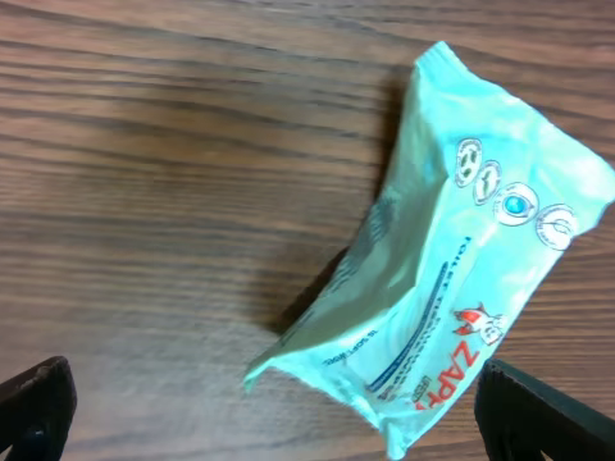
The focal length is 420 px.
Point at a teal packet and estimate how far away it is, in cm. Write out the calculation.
Location: (500, 187)
Edges: (325, 391), (532, 108)
Span in the image = √((532 - 325)² + (391 - 108)²) = 351 px
Actual span ≈ 10.5 cm
Distance = focal length × actual span / span in the image = 420 × 10.5 / 351 = 12.6 cm
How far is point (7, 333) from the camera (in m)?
0.155
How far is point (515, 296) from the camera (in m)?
0.121
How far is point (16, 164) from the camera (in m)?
0.141
